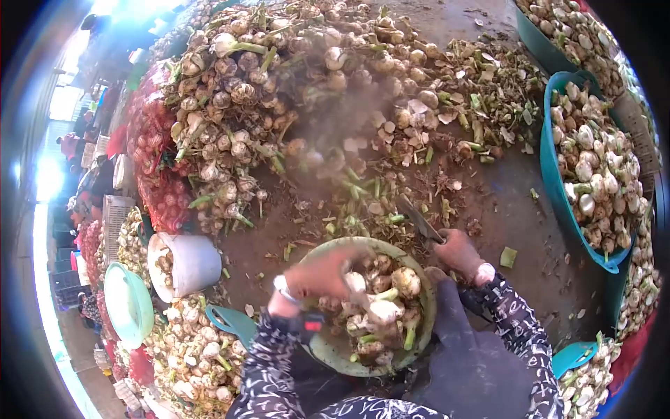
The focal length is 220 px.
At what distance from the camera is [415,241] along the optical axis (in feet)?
1.721

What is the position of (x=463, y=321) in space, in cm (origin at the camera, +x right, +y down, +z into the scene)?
(15.9, 12.8, 22.3)

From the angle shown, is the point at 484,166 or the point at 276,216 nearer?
the point at 484,166

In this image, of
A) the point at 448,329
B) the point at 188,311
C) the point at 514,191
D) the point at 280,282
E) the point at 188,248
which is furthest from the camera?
the point at 188,248

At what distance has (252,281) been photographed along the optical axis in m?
0.685

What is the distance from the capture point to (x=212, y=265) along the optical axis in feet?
2.265

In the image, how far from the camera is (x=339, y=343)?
53.4 cm

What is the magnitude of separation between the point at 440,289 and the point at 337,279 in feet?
0.640

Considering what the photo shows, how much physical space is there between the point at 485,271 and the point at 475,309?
0.090m

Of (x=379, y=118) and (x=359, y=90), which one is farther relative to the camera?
(x=379, y=118)

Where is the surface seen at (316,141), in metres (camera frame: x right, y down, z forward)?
(-0.071, -0.237, 0.600)

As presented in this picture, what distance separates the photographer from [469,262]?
322 mm

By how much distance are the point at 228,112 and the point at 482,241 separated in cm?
76.6

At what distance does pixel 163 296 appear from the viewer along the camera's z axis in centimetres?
55.1

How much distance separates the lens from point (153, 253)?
22.82 inches

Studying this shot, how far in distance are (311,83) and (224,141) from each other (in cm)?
27.4

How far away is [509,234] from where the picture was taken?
17.26 inches

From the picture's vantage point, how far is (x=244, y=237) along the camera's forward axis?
2.281 ft

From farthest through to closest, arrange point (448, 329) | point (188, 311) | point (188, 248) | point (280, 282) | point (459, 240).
point (188, 248)
point (188, 311)
point (459, 240)
point (280, 282)
point (448, 329)

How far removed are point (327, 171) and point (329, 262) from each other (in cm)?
33.5

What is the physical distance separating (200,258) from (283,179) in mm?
414

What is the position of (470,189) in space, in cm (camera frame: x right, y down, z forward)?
(33.4, -8.4, 48.1)

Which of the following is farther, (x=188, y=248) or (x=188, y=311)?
(x=188, y=248)
